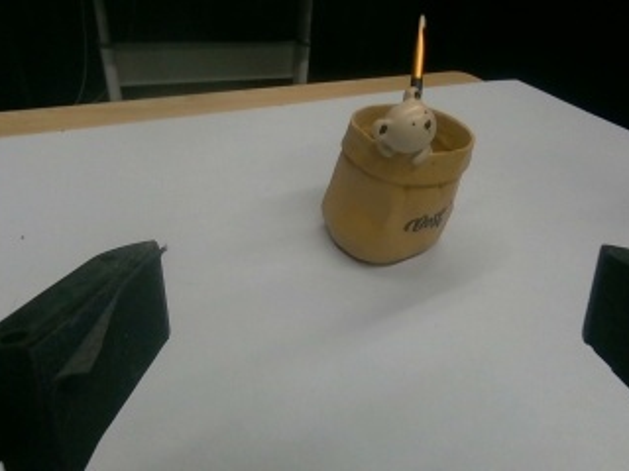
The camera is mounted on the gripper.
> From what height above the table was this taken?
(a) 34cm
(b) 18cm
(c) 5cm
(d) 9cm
b
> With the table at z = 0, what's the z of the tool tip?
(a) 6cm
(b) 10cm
b
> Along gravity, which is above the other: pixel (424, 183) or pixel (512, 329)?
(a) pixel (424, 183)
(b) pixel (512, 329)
a
